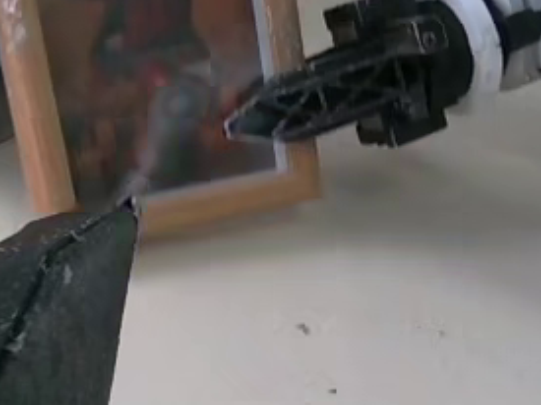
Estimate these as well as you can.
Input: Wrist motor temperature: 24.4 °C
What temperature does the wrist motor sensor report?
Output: The wrist motor temperature is 24.4 °C.
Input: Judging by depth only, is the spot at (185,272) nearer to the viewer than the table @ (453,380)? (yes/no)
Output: No
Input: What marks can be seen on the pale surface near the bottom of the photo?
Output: A few small dark specks
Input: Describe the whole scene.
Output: A wooden-bordered frame with a dark, glossy picture area sits at the upper left against a plain pale surface. A black gripper-like part with a lattice design reaches in from the upper right, attached to a white and black section. Another dark, pointed part fills the lower left corner.
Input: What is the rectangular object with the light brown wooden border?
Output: It looks like a picture frame with a glossy front.
